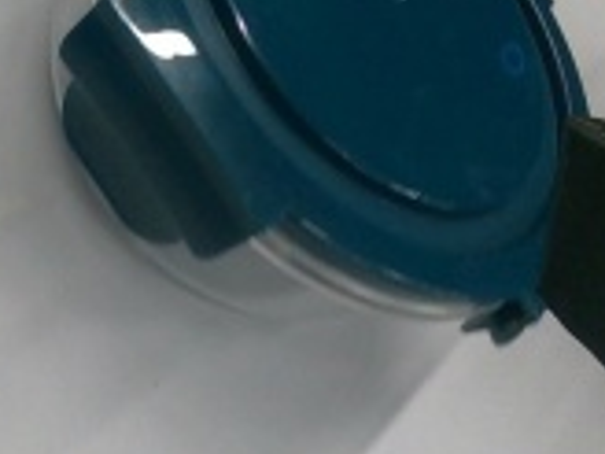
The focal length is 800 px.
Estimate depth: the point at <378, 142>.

17 centimeters.

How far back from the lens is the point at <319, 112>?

16 centimeters.

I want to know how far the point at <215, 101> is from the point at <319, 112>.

2 centimeters.

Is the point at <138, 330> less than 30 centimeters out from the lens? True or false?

True.

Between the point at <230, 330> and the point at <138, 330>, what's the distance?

3 centimeters.

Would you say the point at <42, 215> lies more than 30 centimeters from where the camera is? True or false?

False.

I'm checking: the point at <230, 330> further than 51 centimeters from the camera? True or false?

False.

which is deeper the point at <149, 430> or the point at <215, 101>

The point at <149, 430>.

